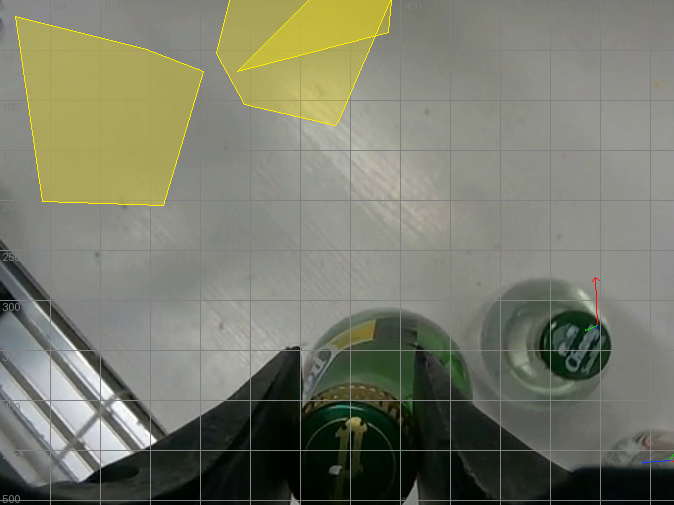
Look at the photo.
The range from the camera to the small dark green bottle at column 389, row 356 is 0.149 m.
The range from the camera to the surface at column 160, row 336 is 0.416 m.
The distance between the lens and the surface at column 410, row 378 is 0.143 m.
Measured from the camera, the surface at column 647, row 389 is 0.364 m away.
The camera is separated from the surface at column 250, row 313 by 0.409 m.
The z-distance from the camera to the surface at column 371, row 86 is 0.419 m.
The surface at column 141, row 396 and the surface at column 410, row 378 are 0.316 m apart.
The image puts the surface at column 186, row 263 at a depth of 0.421 m.
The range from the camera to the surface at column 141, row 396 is 0.412 m.
